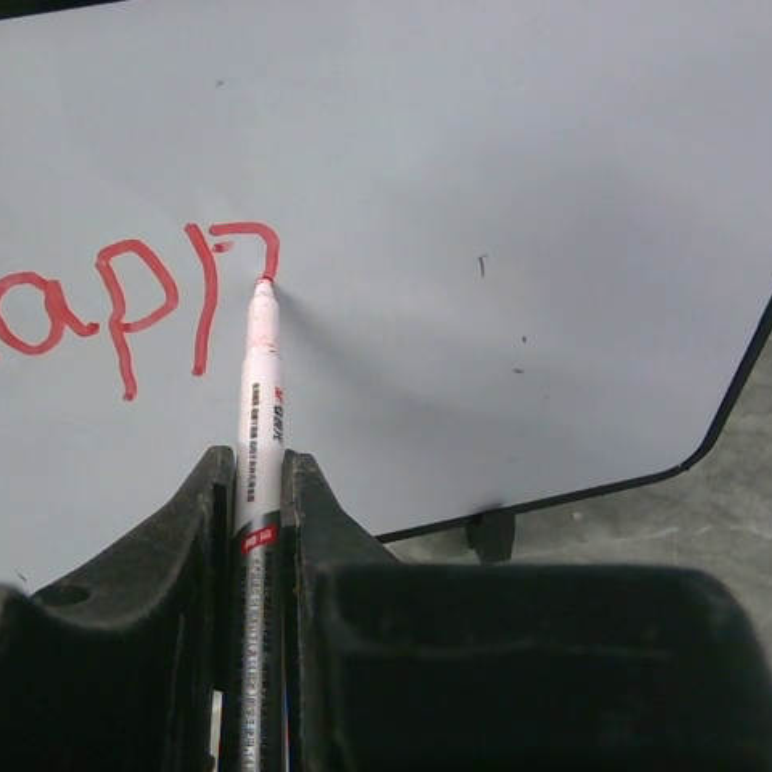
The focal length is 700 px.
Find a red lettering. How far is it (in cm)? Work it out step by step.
Location: (121, 328)
Edge pixels: (107, 324), (171, 311)
Span in the image = sqrt((171 - 107)**2 + (324 - 311)**2) = 65 px
Physical span ~ 1.7 cm
Depth = focal length * physical span / span in the image = 700 * 1.7 / 65 = 18.3 cm
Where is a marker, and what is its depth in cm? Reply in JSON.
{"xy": [253, 740], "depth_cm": 9.5}
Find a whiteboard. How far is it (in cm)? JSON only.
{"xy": [528, 169], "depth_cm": 18.0}
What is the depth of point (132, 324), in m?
0.19
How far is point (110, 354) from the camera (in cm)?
19.7
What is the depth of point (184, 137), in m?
0.16
